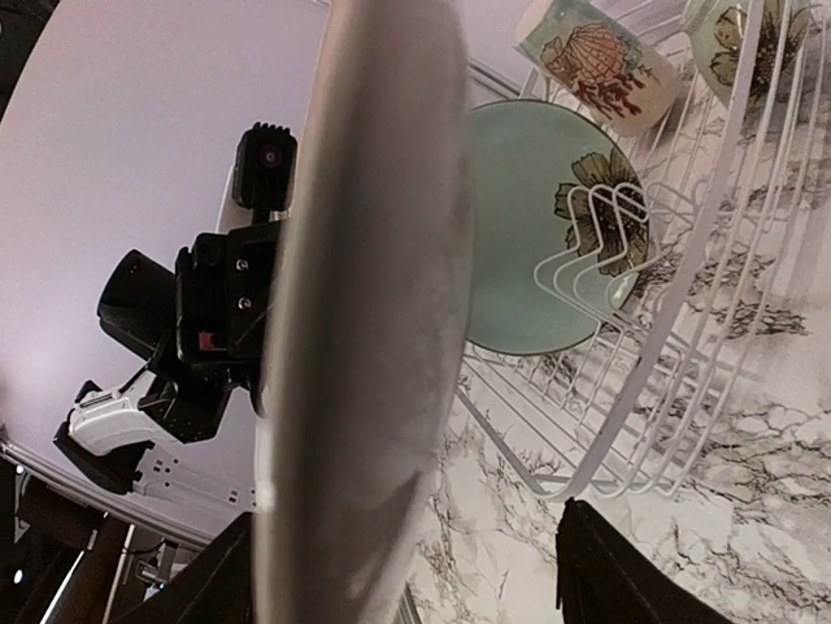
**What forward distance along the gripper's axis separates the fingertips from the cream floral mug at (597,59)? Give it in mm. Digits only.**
307

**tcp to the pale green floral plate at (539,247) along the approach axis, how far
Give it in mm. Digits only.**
263

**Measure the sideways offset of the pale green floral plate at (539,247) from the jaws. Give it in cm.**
right 10.6

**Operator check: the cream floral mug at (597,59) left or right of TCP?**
right

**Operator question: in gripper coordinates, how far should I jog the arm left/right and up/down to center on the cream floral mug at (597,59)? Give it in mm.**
right 161; up 138

